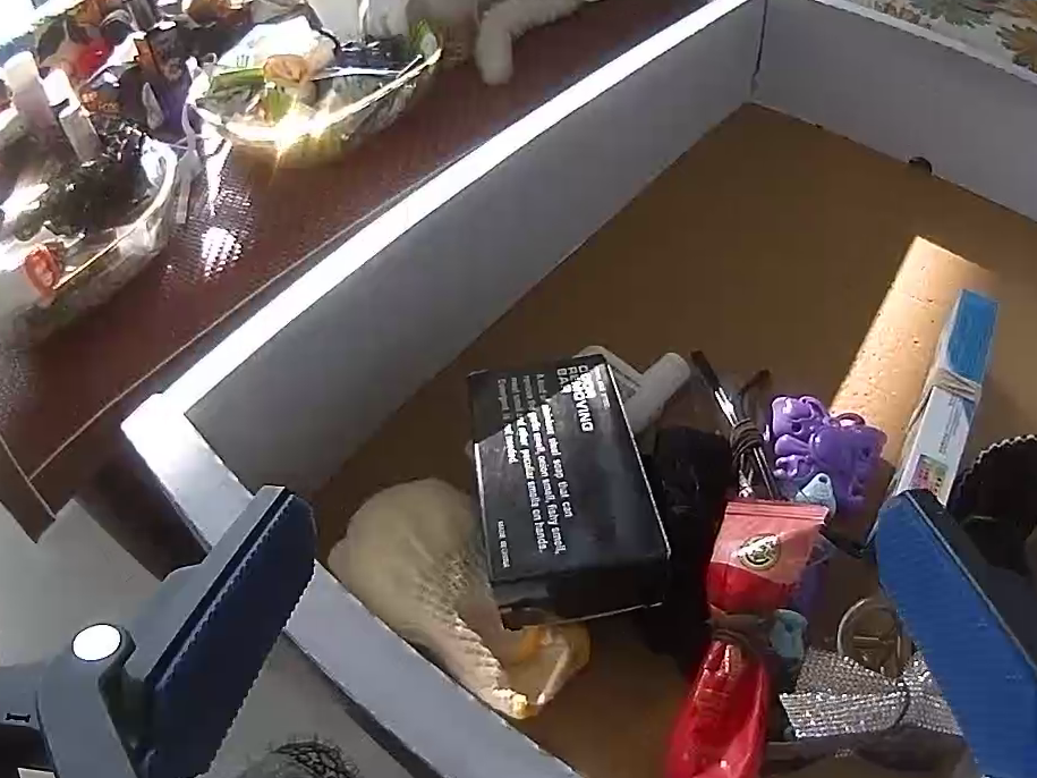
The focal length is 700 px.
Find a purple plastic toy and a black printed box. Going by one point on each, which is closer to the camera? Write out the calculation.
Purple plastic toy: pixel (816, 448), depth ~ 28.5 cm
Black printed box: pixel (566, 488), depth ~ 23.1 cm
Comparison: 23.1 < 28.5
Answer: black printed box
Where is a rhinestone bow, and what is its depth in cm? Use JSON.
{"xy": [867, 703], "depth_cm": 19.3}
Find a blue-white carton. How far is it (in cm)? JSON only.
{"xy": [946, 397], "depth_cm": 27.3}
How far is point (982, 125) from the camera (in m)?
0.411
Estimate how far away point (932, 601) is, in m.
0.086
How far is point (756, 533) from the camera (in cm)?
21.9
